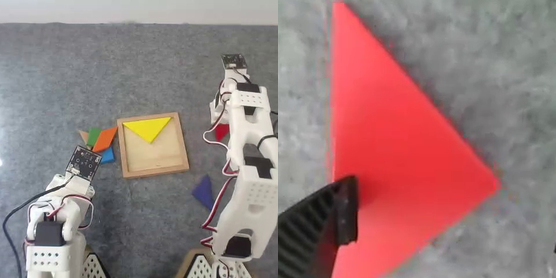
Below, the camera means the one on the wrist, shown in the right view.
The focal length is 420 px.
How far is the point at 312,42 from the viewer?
0.117 metres

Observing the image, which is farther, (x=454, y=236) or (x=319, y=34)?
(x=454, y=236)

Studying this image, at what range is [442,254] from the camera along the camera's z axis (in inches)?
5.50

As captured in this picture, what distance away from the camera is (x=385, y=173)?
117 millimetres

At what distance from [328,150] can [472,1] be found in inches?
2.34

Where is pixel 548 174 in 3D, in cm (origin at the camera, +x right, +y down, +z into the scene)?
(3.9, 1.1, 13.3)

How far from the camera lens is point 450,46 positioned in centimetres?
12.0

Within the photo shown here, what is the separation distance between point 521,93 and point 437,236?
2.01 inches

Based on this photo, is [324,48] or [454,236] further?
[454,236]

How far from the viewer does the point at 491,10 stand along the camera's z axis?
4.63 inches

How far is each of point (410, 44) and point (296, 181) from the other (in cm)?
5.4

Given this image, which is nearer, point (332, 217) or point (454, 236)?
point (332, 217)

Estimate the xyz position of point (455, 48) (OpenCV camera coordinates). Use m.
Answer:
(0.011, -0.026, 0.120)

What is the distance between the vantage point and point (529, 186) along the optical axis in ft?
0.441

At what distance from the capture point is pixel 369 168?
0.385 feet

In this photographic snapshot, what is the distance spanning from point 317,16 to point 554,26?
65 mm

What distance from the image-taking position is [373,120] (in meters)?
0.114

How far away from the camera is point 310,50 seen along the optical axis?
0.117 meters

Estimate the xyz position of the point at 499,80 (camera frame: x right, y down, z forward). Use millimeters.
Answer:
(23, -17, 124)
